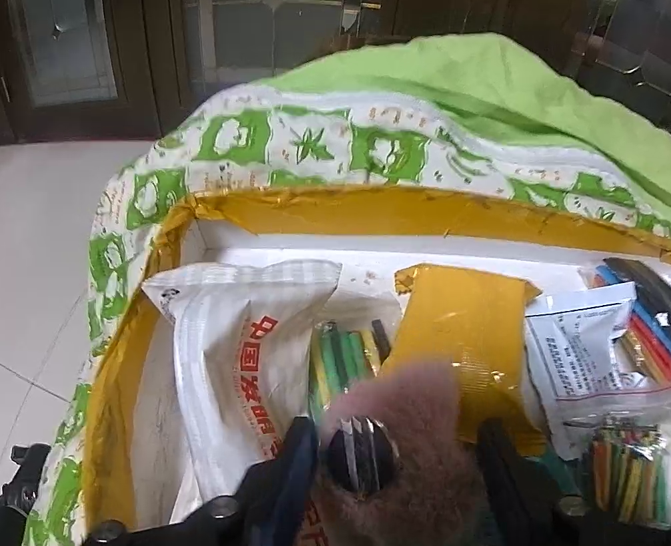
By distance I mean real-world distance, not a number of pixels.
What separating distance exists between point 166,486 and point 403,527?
8.6 cm

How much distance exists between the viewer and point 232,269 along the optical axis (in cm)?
14.4

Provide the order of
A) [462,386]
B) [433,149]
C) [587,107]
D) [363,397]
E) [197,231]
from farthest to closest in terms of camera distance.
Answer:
[587,107], [433,149], [197,231], [462,386], [363,397]

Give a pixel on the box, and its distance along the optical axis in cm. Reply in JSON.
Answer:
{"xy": [267, 202], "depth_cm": 18.0}

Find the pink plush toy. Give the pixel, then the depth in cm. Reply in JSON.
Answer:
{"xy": [400, 438], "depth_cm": 10.3}

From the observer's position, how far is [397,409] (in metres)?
0.107

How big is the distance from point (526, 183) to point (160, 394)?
8.81 inches

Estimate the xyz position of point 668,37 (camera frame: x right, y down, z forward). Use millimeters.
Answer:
(699, -569, 574)

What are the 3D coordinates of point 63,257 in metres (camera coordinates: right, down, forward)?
(-0.693, -0.058, 0.875)

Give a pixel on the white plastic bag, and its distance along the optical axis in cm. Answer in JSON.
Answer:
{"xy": [239, 351], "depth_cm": 12.1}

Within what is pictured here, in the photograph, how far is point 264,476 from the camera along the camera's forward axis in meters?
0.086

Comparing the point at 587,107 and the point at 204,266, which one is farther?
the point at 587,107

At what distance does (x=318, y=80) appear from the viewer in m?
0.262

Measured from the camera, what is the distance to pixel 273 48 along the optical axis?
3.006 feet

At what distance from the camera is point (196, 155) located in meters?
0.232

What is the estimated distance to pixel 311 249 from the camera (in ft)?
0.655

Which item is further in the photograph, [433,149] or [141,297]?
[433,149]

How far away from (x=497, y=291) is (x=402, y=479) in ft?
0.285

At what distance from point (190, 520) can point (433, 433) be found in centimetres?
6.7

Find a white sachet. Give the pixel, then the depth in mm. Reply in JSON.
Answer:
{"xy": [581, 344], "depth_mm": 157}

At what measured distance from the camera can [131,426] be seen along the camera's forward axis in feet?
0.397
